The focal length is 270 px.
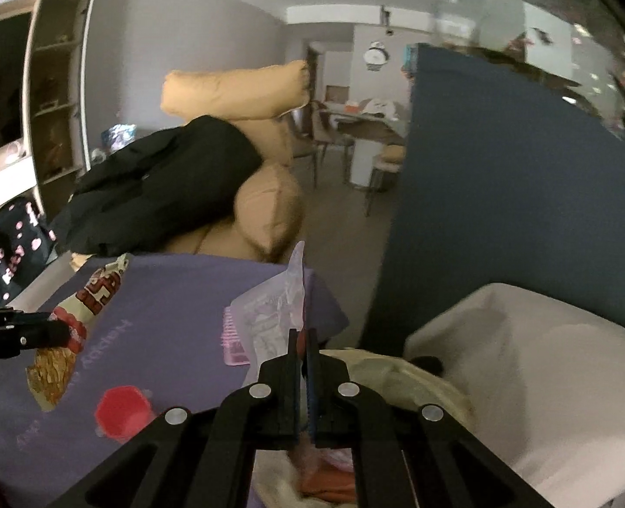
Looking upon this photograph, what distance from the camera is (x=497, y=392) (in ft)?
0.624

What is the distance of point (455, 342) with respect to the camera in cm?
34.0

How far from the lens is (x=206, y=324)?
0.357m

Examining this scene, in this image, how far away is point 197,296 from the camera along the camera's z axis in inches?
16.17

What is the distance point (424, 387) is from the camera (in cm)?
29.3

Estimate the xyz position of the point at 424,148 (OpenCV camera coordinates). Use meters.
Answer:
(0.131, -0.125, 0.278)

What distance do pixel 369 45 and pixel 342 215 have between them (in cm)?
313.7

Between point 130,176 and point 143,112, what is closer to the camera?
point 130,176

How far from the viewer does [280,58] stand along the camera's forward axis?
346.2 centimetres

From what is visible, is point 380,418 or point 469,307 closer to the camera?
point 380,418

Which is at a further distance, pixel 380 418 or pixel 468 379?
pixel 468 379

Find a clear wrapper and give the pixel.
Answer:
[273,309]

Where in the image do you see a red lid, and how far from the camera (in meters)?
[121, 411], 0.204 meters

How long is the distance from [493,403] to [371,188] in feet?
8.142

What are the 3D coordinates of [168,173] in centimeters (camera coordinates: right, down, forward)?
(-40.6, -23.6, 66.3)

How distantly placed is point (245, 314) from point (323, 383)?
8.9 cm

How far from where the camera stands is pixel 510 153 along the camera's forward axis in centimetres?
23.4

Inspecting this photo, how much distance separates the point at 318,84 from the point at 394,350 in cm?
574.4

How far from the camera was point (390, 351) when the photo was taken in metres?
0.440
